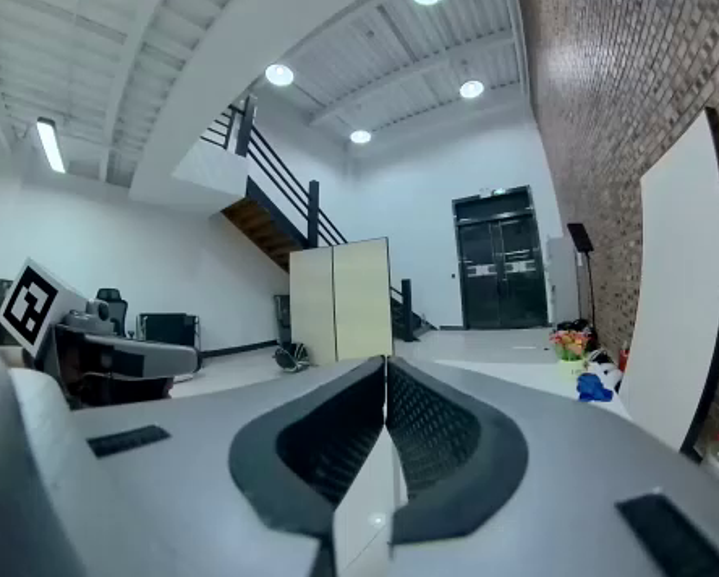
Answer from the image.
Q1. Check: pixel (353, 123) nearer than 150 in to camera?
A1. No.

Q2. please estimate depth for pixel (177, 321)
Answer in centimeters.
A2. 333 cm.

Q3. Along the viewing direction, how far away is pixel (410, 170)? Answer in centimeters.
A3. 615 cm.

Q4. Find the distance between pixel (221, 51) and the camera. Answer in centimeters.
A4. 90 cm.

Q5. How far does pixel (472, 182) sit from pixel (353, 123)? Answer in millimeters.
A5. 3847 mm.

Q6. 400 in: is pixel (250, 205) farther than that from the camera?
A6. No.

